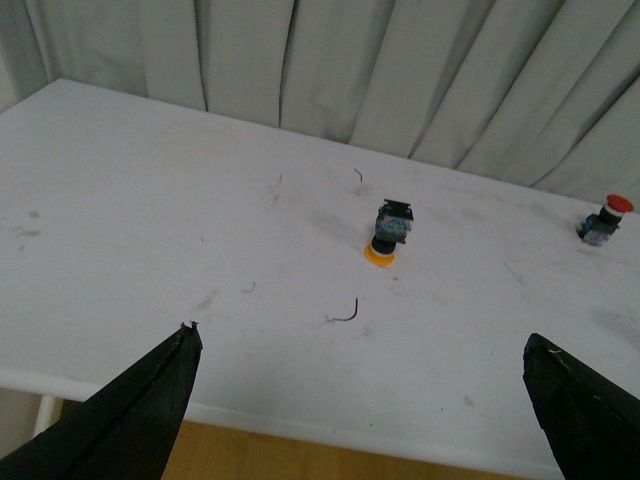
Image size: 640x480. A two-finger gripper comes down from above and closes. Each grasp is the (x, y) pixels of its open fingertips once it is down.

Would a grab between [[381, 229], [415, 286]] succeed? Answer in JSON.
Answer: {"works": false, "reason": "finger_hits_object"}

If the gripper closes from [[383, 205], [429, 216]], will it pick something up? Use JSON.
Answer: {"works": false, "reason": "misses"}

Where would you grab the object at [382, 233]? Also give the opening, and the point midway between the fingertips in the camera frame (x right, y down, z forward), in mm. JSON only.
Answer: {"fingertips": [[374, 205], [406, 255]], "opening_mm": 86, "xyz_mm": [80, -19, 463]}

